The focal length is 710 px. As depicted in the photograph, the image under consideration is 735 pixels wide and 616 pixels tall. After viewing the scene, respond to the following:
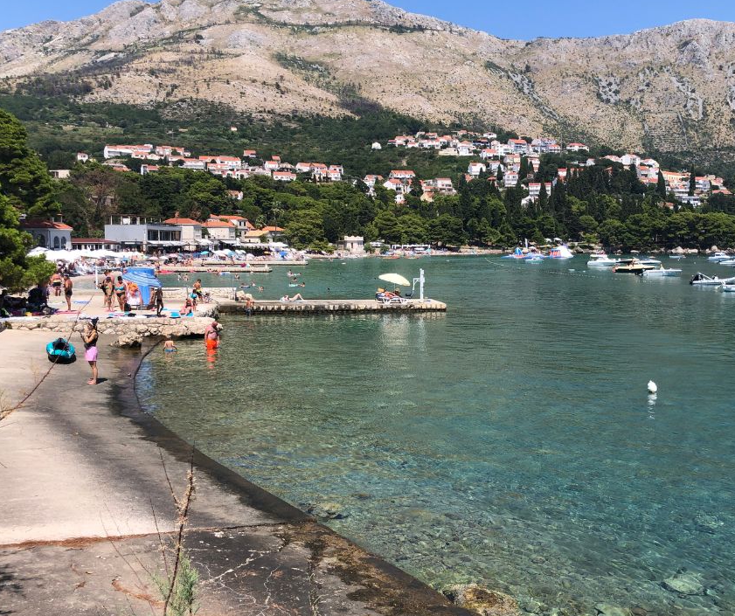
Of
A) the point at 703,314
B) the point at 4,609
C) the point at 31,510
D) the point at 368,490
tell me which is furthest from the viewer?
the point at 703,314

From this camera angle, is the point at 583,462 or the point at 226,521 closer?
the point at 226,521

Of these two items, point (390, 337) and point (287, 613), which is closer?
point (287, 613)

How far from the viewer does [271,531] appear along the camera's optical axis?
1106 centimetres

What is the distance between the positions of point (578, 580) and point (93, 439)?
34.5 ft

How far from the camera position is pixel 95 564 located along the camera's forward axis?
9053mm

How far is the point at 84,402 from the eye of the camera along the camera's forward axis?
19.2 meters

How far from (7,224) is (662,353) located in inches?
1155

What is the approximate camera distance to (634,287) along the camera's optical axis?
7507cm

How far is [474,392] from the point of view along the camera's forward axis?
76.0 ft

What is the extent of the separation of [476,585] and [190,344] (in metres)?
23.5

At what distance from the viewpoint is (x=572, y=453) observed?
16663mm

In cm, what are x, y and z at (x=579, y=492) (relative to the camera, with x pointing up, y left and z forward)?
(-364, -419, 1406)

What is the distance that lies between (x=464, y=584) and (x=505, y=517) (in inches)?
110

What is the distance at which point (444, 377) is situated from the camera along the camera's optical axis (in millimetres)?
25624

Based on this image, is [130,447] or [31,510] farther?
[130,447]

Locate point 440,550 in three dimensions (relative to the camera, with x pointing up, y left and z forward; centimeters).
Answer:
(-381, -115, 1118)

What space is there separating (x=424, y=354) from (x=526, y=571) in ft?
66.4

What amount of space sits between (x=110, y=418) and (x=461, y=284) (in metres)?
60.3

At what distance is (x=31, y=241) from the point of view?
1284 inches

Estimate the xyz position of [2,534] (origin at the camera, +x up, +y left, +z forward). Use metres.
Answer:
(-3.12, 5.03, 9.65)

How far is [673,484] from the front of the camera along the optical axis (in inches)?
580

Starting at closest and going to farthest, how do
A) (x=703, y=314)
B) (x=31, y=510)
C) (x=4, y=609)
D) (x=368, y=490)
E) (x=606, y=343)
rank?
(x=4, y=609) < (x=31, y=510) < (x=368, y=490) < (x=606, y=343) < (x=703, y=314)
